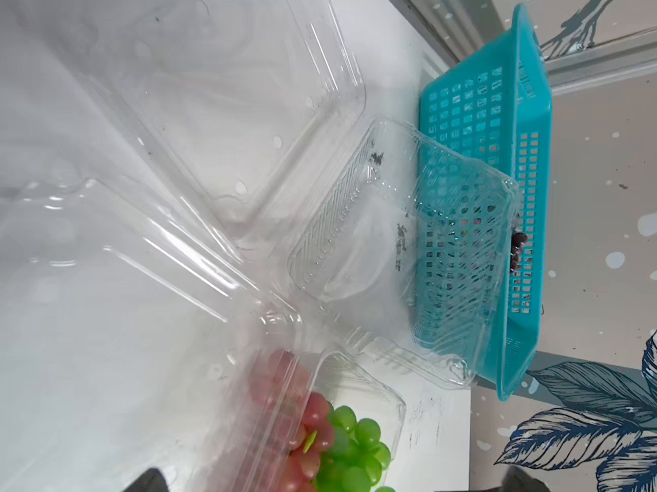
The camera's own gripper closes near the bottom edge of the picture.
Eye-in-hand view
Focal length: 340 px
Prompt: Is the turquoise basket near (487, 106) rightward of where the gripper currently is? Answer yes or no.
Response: Yes.

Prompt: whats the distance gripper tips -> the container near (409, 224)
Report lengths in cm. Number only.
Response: 32.8

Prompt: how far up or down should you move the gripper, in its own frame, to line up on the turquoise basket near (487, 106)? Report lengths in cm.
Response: up 8.6

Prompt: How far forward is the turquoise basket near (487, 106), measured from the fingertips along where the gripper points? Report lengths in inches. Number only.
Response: 11.8

